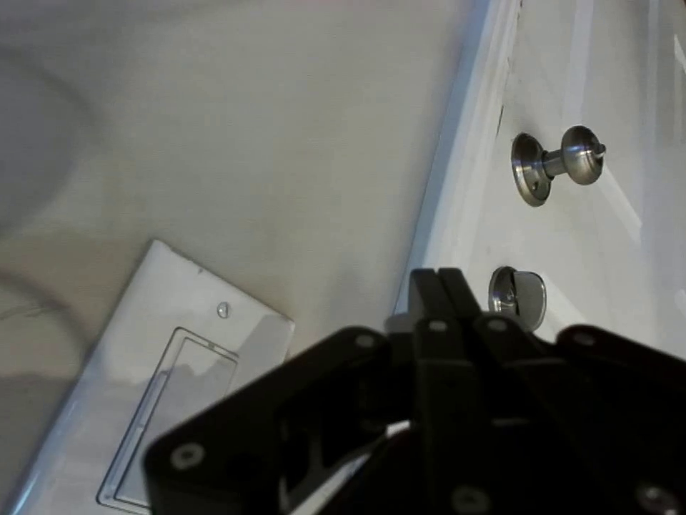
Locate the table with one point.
not in frame

